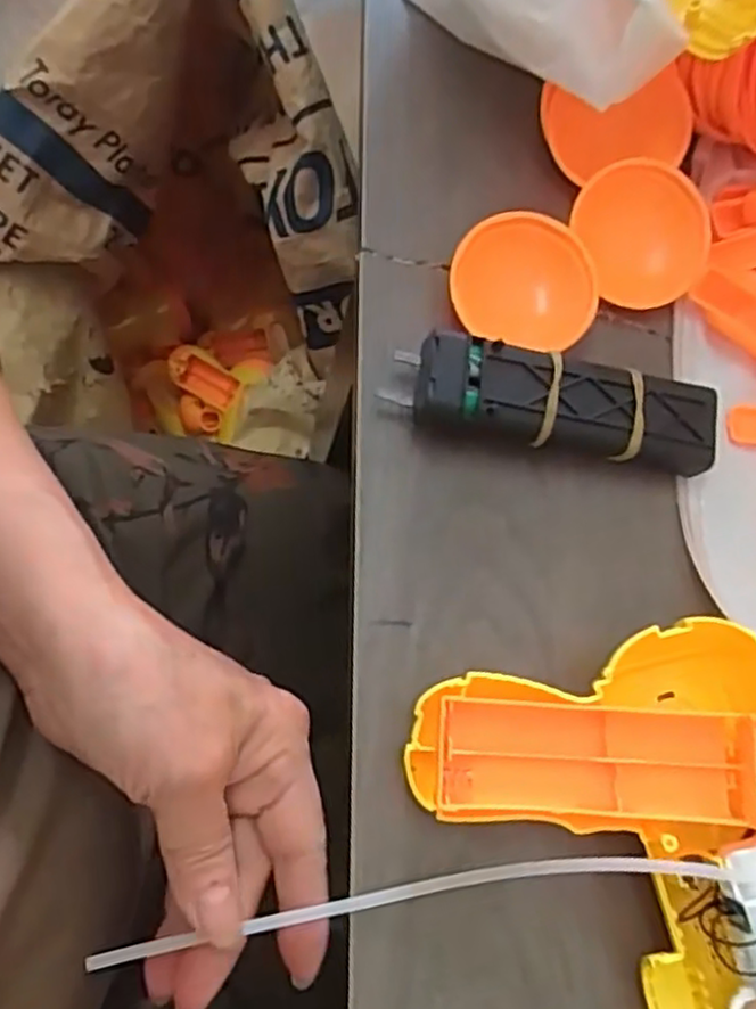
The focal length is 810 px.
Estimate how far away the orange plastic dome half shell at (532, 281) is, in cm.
30.0
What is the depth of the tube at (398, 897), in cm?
24.4
